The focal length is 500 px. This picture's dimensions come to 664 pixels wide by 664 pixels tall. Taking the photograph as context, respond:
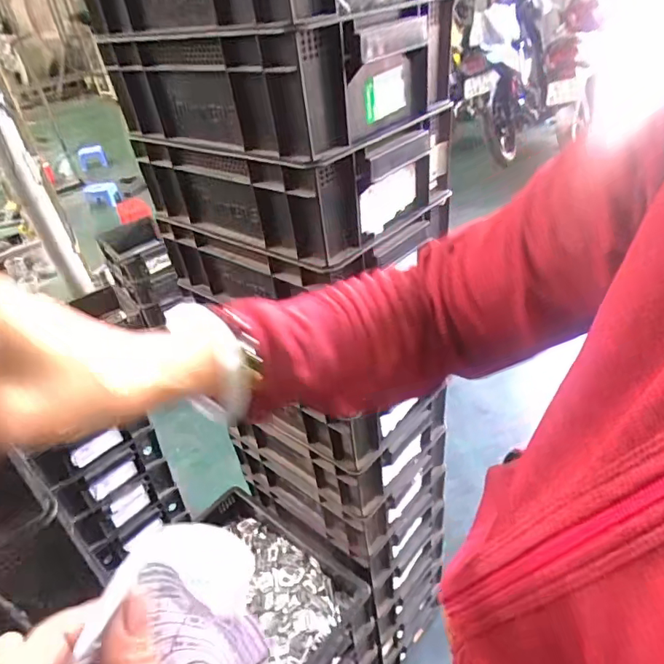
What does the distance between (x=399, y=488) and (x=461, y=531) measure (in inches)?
29.02

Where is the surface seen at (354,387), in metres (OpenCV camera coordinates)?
(0.014, 0.035, 0.314)

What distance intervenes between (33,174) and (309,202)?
6.629 ft

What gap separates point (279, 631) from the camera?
779 mm

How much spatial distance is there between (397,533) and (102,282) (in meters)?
2.010

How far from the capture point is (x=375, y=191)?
0.529m

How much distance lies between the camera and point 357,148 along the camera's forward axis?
1.613 ft

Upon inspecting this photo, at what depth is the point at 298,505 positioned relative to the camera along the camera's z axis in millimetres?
919

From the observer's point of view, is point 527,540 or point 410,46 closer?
point 527,540

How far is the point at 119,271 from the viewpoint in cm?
196.1

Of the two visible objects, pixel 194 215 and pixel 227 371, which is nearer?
pixel 227 371

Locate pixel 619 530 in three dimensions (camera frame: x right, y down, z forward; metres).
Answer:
(0.112, 0.077, 0.196)

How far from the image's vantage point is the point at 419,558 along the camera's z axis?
103.6 cm

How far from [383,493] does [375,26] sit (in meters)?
0.628

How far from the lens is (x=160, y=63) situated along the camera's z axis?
0.532 metres

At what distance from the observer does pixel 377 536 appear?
2.710 ft

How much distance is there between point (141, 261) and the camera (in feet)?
6.158

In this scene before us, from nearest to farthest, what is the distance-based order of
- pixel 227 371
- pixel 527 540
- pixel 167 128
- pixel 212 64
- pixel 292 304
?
pixel 527 540
pixel 227 371
pixel 292 304
pixel 212 64
pixel 167 128

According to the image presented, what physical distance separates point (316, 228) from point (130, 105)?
29.4 cm

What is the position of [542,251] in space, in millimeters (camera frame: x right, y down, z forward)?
(117, -45, 281)

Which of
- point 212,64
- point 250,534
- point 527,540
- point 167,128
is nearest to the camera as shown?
point 527,540

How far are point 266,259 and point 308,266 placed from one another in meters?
0.079

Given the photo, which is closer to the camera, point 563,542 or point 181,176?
point 563,542
